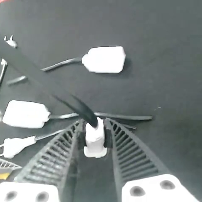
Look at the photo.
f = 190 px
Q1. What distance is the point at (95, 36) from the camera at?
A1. Roughly 30.0 cm.

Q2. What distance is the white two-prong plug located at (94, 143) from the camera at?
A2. Roughly 11.7 cm.

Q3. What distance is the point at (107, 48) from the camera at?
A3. Roughly 26.5 cm.

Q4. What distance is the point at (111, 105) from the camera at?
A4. Roughly 23.9 cm.

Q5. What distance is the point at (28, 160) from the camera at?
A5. Roughly 23.7 cm.

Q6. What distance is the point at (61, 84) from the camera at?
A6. Roughly 27.5 cm.

